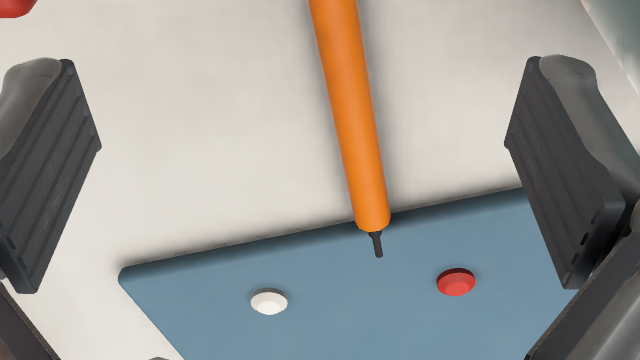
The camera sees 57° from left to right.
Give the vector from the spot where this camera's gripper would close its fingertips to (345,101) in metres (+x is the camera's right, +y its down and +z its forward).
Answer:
(0.012, -0.006, 0.048)

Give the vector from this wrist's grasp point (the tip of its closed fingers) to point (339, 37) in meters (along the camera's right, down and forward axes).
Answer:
(0.010, -0.022, 0.033)

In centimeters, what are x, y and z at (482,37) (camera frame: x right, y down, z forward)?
(5.0, -4.4, 18.4)

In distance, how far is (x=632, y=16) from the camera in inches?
5.06

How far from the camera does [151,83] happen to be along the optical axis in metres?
0.194

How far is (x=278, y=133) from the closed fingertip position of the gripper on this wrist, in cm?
7.5

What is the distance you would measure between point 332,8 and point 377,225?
0.295 feet

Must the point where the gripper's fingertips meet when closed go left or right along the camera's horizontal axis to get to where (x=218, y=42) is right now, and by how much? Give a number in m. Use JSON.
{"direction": "left", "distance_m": 0.027}

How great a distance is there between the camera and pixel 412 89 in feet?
0.646

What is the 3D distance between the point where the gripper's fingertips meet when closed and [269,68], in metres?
0.060

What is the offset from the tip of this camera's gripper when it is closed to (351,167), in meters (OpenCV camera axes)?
(0.015, 0.014, 0.069)

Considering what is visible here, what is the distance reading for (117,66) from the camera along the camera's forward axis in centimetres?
19.0

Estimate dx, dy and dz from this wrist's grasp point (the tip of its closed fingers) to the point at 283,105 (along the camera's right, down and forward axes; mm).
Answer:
(-8, -7, 66)

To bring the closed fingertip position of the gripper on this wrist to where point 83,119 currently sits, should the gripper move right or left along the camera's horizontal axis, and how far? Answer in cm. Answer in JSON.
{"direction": "left", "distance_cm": 4.9}

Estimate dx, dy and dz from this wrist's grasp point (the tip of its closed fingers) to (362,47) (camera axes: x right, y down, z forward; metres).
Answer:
(0.017, -0.021, 0.040)

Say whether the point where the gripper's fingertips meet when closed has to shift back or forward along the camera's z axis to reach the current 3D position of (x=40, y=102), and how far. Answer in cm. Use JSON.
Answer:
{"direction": "back", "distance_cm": 2.0}

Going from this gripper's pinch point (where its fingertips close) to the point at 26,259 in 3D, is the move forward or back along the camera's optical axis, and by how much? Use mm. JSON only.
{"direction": "back", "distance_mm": 29}

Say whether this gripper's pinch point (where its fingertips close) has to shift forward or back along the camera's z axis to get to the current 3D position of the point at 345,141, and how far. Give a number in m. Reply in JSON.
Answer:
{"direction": "forward", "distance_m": 0.061}
